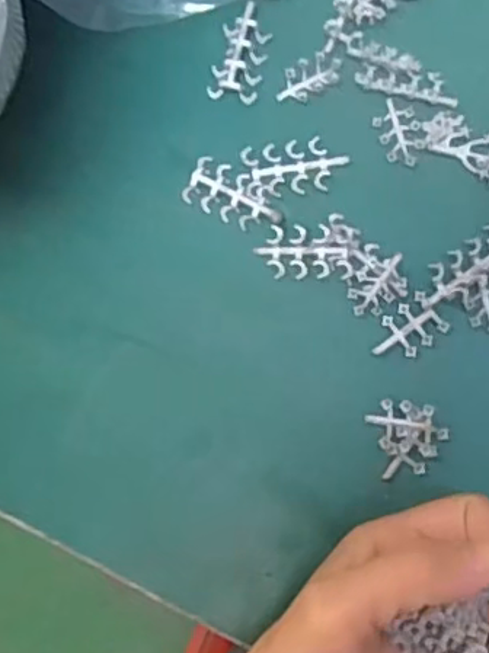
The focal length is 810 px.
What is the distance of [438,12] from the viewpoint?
1.072ft

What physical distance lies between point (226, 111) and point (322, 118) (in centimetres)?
3.9

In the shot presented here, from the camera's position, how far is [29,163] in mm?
343

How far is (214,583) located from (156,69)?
0.207m

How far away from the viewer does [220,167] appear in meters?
0.331

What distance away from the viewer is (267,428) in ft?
1.028

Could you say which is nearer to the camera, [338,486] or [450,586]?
[450,586]

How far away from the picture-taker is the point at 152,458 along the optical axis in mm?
319

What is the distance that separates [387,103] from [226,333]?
11.2 centimetres

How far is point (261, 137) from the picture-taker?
0.332 meters

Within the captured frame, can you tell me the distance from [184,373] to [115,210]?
73 millimetres

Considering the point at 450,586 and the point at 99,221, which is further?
the point at 99,221

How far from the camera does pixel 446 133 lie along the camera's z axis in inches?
12.52

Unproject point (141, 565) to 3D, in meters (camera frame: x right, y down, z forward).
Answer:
(-0.039, 0.092, 0.316)

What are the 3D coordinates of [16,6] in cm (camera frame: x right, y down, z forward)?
(-7.6, -10.8, 28.9)

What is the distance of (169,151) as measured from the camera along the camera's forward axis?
337 millimetres

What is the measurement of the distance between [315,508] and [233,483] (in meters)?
0.033

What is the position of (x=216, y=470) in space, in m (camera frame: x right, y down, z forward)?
(-0.010, 0.055, 0.313)

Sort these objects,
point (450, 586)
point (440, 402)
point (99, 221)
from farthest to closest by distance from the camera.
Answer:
point (99, 221) → point (440, 402) → point (450, 586)

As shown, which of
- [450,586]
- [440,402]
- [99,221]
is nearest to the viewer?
[450,586]

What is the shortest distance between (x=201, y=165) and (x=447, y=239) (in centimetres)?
10.3

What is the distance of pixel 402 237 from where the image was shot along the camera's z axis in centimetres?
31.7
